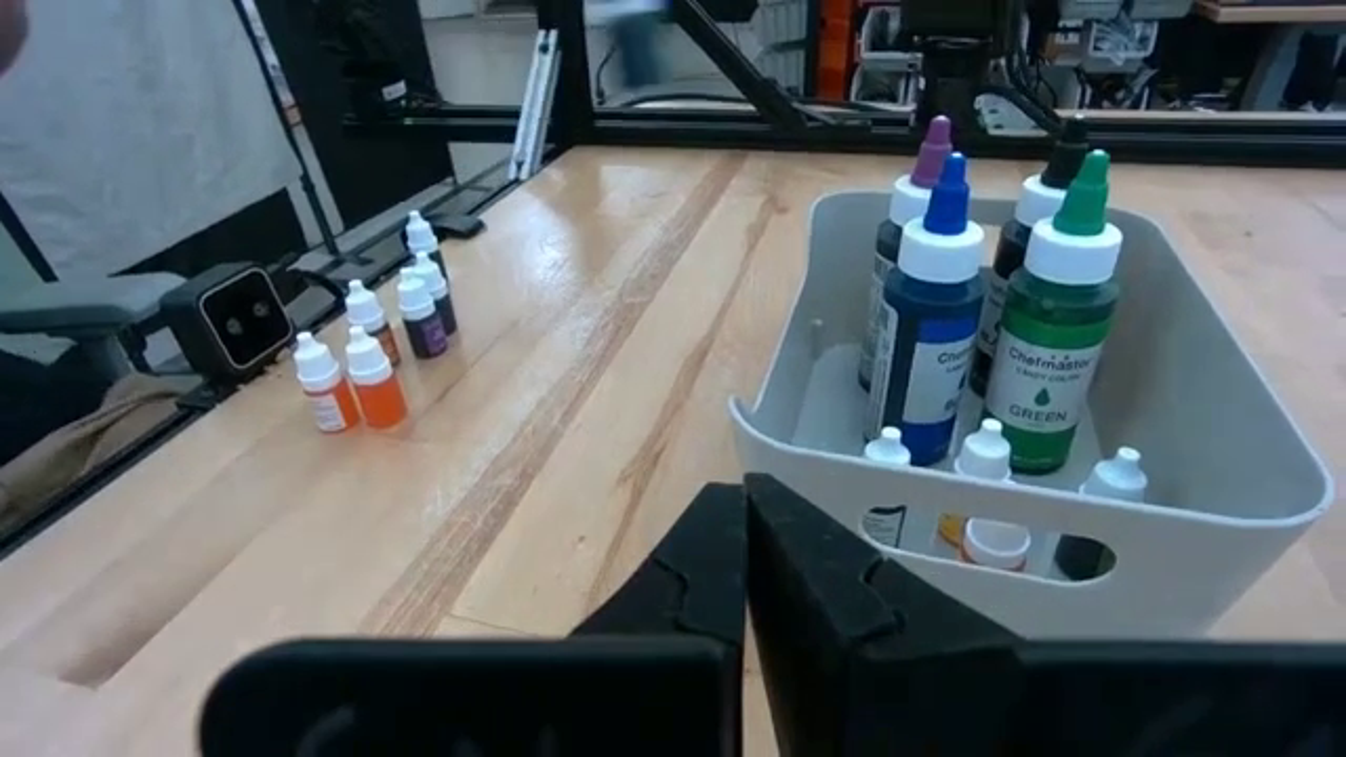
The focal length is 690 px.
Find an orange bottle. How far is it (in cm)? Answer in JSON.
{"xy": [366, 360], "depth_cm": 30.7}
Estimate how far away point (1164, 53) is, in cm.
186.4
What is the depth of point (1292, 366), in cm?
32.4
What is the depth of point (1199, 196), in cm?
50.6
